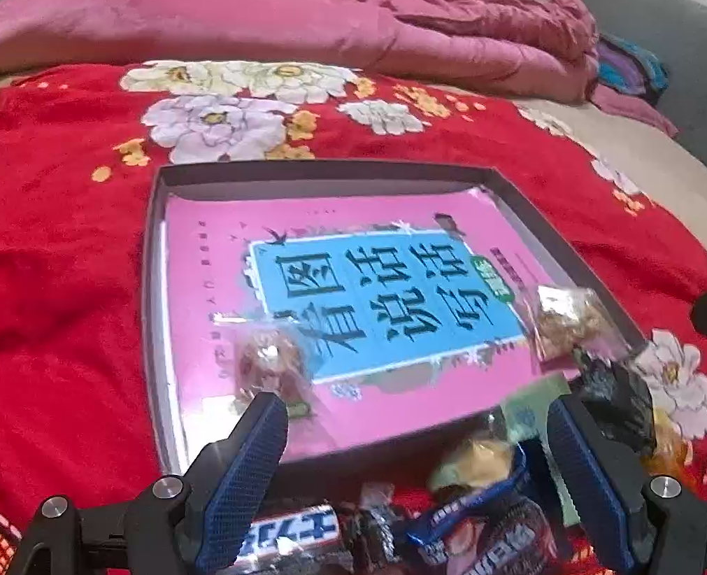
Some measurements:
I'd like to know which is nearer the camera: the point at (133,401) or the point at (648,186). point at (133,401)
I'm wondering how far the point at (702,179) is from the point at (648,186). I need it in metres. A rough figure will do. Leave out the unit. 0.52
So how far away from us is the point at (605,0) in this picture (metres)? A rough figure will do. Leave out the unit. 1.45
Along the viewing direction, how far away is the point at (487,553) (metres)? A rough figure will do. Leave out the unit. 0.14
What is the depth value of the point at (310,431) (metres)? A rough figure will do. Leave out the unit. 0.20
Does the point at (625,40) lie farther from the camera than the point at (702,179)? yes
